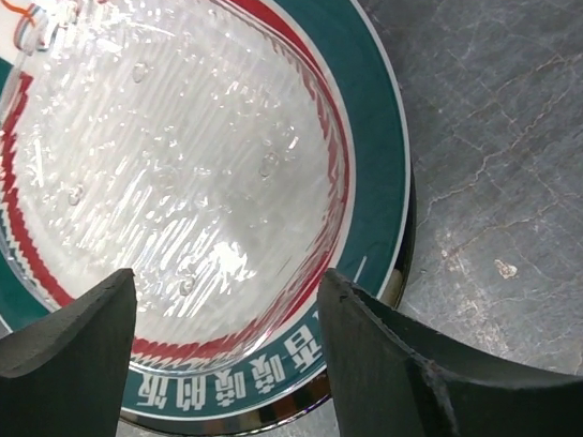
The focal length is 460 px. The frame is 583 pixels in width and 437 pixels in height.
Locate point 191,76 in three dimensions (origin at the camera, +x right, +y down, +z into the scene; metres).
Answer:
(-0.039, -0.056, 0.178)

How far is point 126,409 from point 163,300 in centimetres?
4.9

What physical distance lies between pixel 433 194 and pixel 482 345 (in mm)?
70

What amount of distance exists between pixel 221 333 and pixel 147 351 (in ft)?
0.120

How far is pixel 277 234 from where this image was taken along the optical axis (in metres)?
0.181

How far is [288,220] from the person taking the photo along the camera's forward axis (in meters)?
0.179

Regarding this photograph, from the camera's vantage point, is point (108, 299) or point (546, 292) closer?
point (108, 299)

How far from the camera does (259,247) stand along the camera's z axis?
7.23 inches

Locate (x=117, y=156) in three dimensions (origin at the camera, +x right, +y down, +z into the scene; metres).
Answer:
(-0.075, -0.027, 0.192)

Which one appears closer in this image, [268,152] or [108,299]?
[108,299]

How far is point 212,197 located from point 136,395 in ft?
0.301

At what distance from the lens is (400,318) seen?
0.343 feet

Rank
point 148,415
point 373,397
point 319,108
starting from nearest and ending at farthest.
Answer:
point 373,397
point 319,108
point 148,415

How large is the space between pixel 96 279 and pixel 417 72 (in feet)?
0.552

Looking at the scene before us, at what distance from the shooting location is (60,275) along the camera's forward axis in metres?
0.204

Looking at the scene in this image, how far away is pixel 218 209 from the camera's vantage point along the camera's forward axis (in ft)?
0.610

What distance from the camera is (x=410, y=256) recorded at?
20.8 centimetres

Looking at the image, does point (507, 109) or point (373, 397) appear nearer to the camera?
point (373, 397)

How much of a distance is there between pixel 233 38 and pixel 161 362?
0.136 m

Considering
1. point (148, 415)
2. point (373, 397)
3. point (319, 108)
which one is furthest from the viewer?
point (148, 415)

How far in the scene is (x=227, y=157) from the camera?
0.181m

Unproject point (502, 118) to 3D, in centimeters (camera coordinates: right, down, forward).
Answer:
(8.6, -4.1, 20.3)

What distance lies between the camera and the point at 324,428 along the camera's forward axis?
0.772 feet
